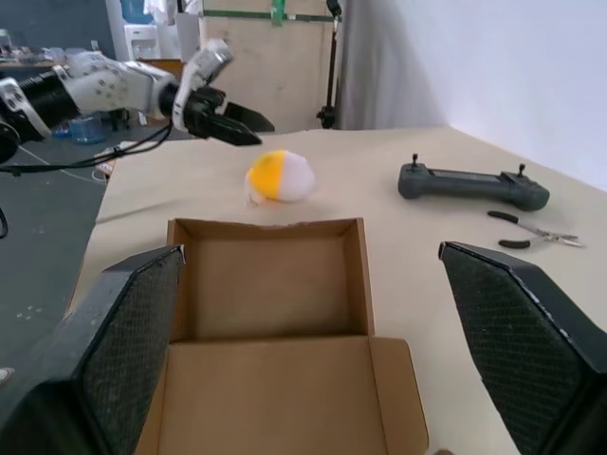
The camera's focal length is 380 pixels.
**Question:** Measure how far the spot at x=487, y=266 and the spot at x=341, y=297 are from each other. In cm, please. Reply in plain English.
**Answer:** The spot at x=341, y=297 lies at a distance from the spot at x=487, y=266 of about 24.7 cm.

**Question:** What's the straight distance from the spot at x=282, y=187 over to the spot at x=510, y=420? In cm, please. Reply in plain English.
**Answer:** The distance from the spot at x=282, y=187 to the spot at x=510, y=420 is 42.4 cm.

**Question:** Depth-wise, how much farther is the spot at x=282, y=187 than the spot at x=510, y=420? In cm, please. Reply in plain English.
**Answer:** Relative to the camera, the spot at x=282, y=187 is deeper than the spot at x=510, y=420 by 41.0 cm.

